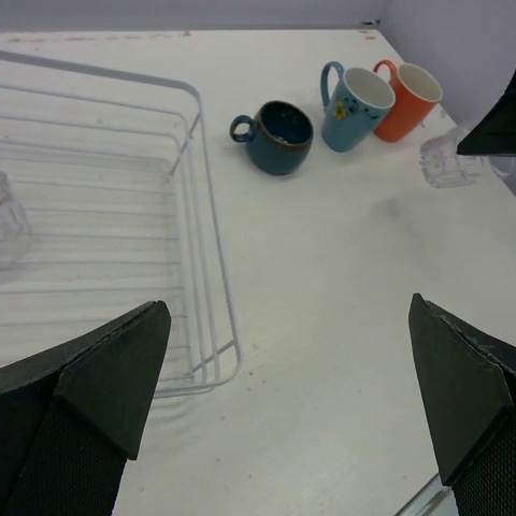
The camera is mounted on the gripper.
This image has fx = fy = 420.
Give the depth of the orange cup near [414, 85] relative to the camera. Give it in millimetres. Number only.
663

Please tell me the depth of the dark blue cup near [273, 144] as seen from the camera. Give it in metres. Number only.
0.512

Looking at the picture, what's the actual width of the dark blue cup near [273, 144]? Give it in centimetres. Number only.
9.3

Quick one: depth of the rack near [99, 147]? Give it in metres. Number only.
0.478

